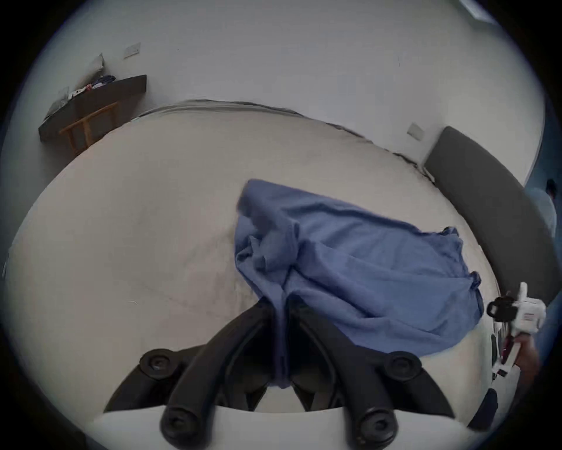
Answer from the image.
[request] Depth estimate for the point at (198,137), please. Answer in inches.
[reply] 14.0
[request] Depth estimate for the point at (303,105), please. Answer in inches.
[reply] 33.8
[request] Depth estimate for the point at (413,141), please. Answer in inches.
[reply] 36.5
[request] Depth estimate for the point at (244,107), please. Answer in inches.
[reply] 26.2
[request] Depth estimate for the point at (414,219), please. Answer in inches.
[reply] 16.1
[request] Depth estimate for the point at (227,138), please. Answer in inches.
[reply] 15.1
